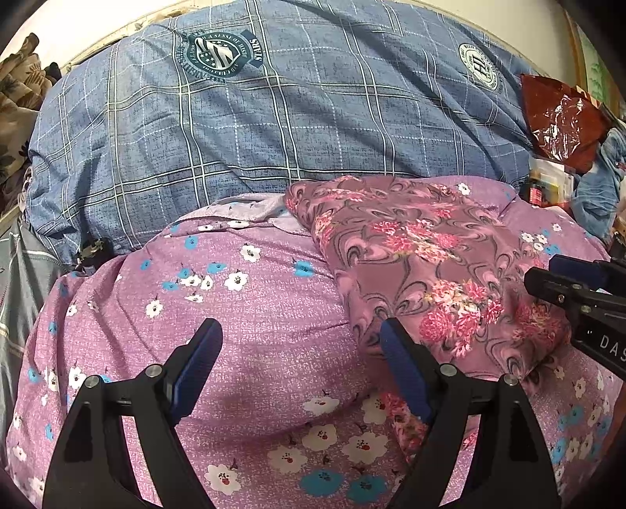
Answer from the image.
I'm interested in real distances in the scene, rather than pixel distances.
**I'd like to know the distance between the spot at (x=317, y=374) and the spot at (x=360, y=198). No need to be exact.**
7 inches

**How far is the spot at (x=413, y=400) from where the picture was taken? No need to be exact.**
3 inches

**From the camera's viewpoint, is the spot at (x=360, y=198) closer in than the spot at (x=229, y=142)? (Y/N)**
Y

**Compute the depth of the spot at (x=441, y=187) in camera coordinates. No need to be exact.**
11 inches

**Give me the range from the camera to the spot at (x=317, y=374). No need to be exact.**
6 inches

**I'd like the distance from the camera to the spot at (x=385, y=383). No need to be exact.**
5 inches

